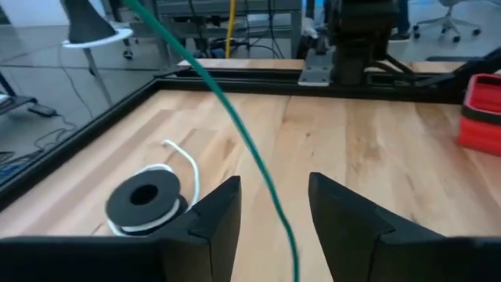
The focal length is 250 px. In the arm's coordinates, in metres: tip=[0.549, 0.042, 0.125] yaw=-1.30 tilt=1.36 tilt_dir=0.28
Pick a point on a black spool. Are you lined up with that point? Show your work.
Black spool: at (142, 200)
Spot straight below the gripper: below the image
Error right in the image ≈ -0.121 m
Error up in the image ≈ 0.091 m
Image right, in the arm's axes = (cos(yaw), sin(yaw)) = (cos(-1.30), sin(-1.30)) = (0.267, -0.964)
Image up, in the arm's axes = (-sin(yaw), cos(yaw)) = (0.964, 0.267)
Move = error right × image right + error up × image up = -0.121 × (0.267, -0.964) + 0.091 × (0.964, 0.267) = (0.055, 0.141) m
Goal = tip + move = (0.549, 0.042) + (0.055, 0.141) = (0.604, 0.183) m
Distance to move = √(0.055² + 0.141²) = 0.151 m
Lined up (within 0.02 m)? 0.151 ≥ 0.02, so no
